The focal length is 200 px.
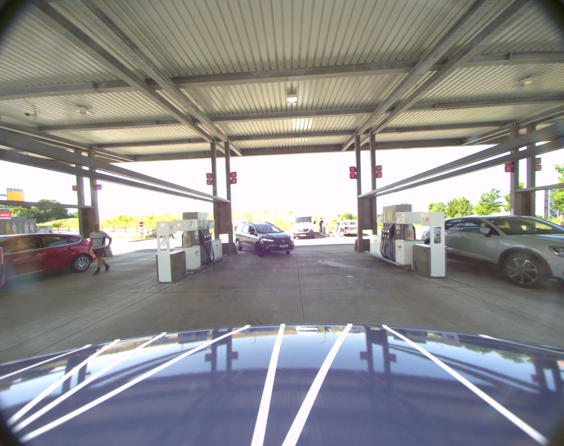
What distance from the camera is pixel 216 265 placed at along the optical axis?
26.7 feet

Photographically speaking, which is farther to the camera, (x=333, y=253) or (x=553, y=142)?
(x=333, y=253)

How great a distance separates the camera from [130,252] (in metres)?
13.0

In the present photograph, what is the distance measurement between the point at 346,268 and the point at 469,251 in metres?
3.29

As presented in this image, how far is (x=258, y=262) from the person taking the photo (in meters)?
8.53

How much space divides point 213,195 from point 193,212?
5271 centimetres

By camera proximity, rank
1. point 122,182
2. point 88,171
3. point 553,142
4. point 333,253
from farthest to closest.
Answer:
1. point 333,253
2. point 122,182
3. point 88,171
4. point 553,142

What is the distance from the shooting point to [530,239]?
14.5ft

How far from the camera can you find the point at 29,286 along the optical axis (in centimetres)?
610

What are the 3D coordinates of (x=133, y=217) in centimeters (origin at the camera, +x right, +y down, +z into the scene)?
(-4085, -203, 5421)

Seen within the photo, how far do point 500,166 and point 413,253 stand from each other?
269 cm

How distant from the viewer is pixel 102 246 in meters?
6.95

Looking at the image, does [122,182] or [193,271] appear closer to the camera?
[122,182]

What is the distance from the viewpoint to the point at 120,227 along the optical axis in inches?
1903

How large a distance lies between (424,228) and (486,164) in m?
2.20

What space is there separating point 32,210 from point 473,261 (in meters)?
15.8

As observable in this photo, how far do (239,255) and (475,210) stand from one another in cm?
4387

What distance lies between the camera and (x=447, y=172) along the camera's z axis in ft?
12.9

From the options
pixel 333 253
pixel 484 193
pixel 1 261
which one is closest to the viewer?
pixel 1 261

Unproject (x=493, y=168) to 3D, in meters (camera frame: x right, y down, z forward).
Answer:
(3.92, -1.06, 3.69)

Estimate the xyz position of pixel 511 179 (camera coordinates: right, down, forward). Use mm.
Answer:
(10491, -2099, 9080)

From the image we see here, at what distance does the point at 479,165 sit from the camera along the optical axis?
10.6 feet

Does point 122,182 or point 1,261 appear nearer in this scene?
point 122,182
